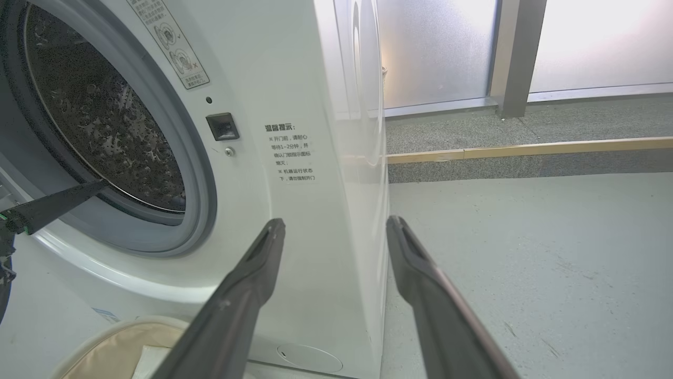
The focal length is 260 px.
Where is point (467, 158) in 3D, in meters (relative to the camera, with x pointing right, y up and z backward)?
(0.433, 0.100, -0.835)

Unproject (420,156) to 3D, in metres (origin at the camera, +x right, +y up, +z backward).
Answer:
(0.286, 0.107, -0.857)

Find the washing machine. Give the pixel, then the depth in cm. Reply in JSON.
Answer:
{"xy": [294, 131], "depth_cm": 17.9}

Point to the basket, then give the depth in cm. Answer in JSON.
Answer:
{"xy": [110, 350], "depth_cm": 39.3}

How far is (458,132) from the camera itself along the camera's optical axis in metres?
0.92

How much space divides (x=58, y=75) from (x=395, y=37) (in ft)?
3.15

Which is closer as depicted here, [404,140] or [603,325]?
[603,325]

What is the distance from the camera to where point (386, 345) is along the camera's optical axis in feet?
1.61

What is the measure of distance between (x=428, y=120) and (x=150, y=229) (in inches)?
38.91

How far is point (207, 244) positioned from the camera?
1.038ft

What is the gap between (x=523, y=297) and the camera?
532mm

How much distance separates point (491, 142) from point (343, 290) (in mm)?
793

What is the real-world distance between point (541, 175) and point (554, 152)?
8.5 centimetres

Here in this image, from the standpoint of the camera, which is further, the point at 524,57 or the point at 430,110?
the point at 430,110

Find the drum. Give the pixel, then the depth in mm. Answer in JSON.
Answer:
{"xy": [105, 127], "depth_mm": 482}

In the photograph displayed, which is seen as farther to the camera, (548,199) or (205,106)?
(548,199)

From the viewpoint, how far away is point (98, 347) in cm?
38.1

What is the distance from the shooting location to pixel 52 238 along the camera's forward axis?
1.269ft

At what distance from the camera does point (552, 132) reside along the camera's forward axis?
0.82 meters

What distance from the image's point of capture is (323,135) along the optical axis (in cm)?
17.7
